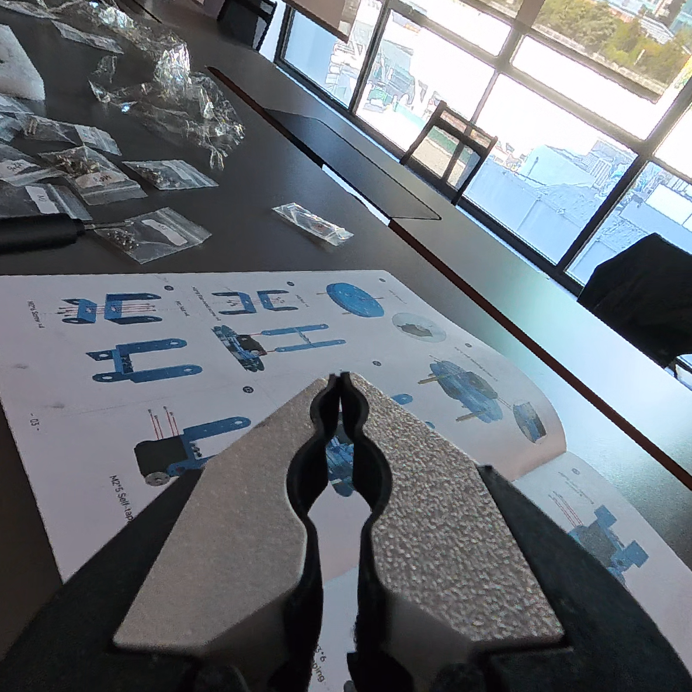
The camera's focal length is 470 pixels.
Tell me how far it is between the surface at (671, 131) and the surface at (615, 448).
roughly 3.389 m
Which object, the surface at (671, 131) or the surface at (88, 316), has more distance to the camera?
The surface at (671, 131) is further away.
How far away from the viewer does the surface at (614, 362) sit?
Approximately 0.448 m.
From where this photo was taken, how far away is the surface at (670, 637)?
Depth: 0.207 m.
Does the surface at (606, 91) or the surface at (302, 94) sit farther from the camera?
It would be the surface at (606, 91).
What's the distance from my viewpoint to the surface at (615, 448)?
Maybe 0.327 m.
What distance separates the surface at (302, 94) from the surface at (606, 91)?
About 3.168 m, straight-line.
